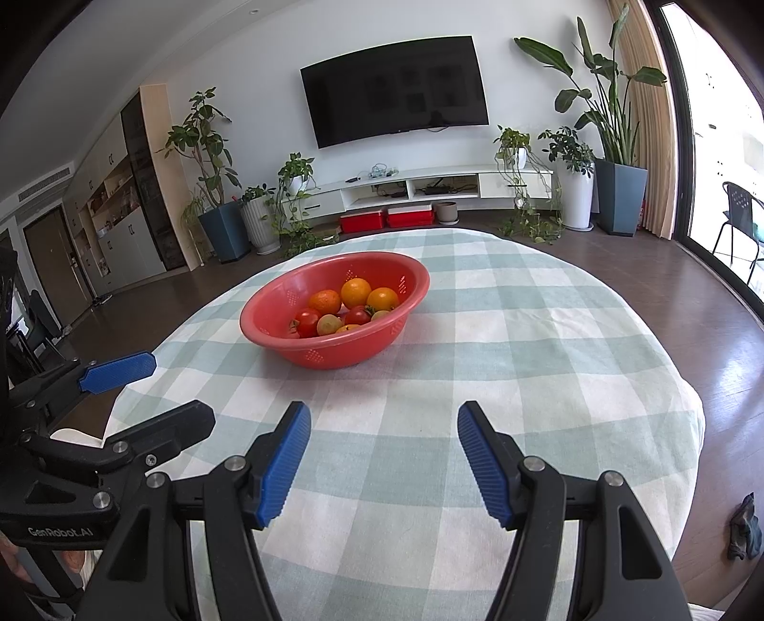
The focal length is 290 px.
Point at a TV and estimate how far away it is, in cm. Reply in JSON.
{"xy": [423, 82], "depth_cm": 153.8}
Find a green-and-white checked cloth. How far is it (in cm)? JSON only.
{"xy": [386, 529], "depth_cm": 14.7}
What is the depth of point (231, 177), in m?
2.035
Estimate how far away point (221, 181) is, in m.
2.169
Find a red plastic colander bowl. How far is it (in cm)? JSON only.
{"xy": [269, 311], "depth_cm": 31.4}
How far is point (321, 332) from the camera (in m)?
0.303
